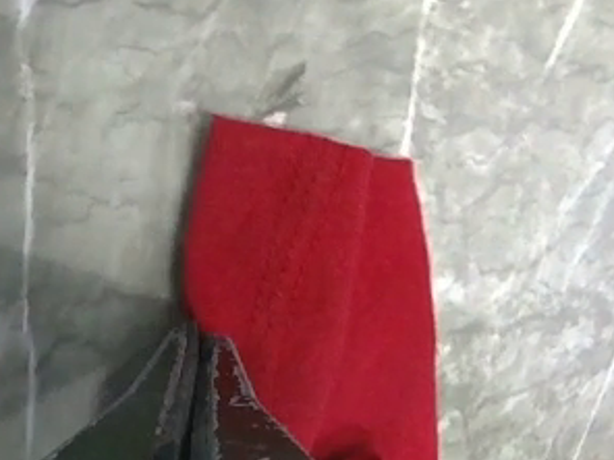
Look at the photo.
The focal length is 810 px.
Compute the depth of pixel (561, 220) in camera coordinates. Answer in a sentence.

In camera coordinates, pixel (561, 220) has a depth of 27.3 cm.

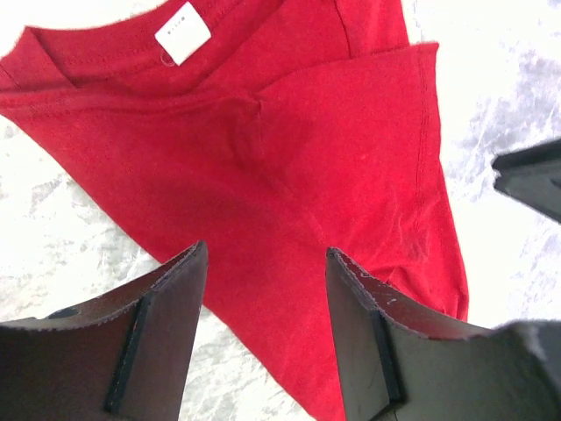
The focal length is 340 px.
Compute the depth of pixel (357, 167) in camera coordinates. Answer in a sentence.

In camera coordinates, pixel (357, 167) has a depth of 26.7 cm.

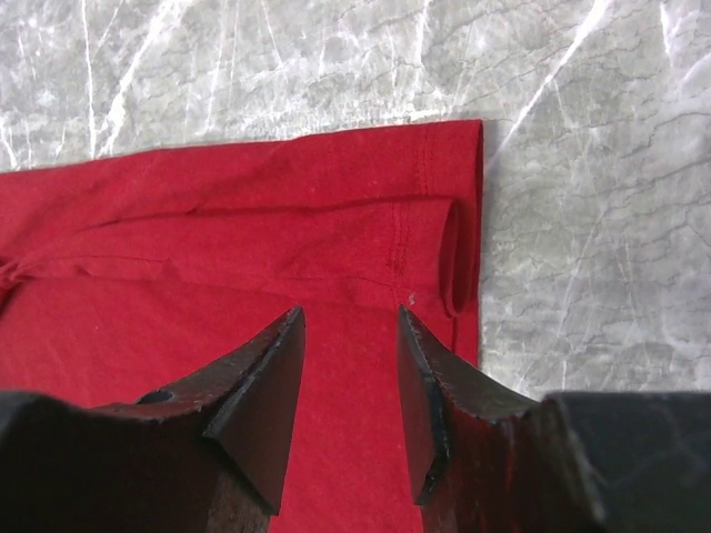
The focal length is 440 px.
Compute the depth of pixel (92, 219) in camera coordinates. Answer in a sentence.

In camera coordinates, pixel (92, 219) has a depth of 29.3 cm.

